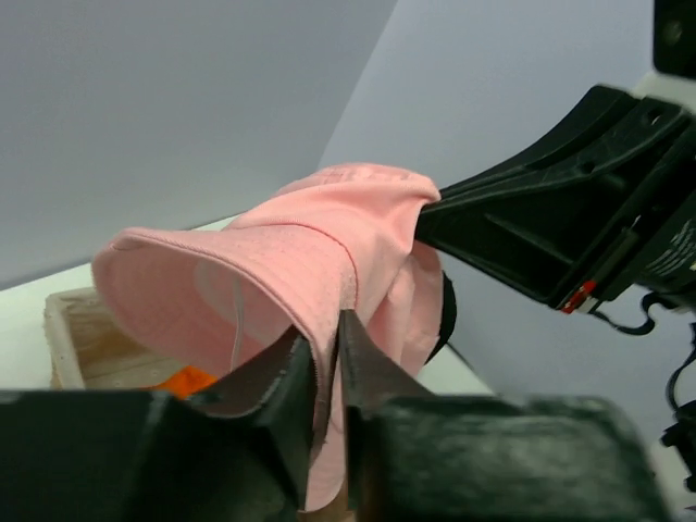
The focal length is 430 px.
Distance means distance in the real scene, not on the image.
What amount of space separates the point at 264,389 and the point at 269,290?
4.0 centimetres

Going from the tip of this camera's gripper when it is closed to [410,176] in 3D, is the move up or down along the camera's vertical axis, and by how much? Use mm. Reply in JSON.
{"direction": "up", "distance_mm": 58}

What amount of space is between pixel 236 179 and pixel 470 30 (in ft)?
1.64

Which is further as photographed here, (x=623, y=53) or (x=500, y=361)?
(x=500, y=361)

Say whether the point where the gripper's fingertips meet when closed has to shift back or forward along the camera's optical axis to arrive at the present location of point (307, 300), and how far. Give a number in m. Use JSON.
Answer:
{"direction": "back", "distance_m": 0.031}

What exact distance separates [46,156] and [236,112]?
28.5 centimetres

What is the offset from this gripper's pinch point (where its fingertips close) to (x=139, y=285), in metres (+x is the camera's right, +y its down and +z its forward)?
(-0.071, -0.010, 0.007)

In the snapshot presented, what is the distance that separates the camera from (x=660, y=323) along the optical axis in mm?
720

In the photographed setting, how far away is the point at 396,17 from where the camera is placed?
0.81 metres

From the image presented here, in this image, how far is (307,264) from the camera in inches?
5.10

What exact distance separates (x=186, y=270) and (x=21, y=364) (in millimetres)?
533

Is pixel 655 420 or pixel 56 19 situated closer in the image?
pixel 56 19

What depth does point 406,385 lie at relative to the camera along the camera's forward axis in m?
0.08

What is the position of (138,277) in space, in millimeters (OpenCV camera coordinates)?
(-75, 4, 155)

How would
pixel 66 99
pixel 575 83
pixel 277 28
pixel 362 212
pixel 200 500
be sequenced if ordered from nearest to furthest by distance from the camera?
pixel 200 500, pixel 362 212, pixel 66 99, pixel 277 28, pixel 575 83

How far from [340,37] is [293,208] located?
0.70 m

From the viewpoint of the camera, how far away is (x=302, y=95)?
78.6cm

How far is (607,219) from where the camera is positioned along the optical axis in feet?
0.61

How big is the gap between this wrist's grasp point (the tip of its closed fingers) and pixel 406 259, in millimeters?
56

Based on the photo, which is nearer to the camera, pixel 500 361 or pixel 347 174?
pixel 347 174

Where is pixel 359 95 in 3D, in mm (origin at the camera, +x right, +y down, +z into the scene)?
(29, -362, 904)

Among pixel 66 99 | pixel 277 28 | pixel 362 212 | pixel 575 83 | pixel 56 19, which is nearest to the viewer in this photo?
pixel 362 212

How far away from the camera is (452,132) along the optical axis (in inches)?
32.12

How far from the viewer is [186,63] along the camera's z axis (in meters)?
0.55

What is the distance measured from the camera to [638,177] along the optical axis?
179 millimetres

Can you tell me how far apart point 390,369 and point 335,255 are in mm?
60

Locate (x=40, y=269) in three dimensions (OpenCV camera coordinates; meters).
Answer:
(-0.447, 0.005, 0.620)
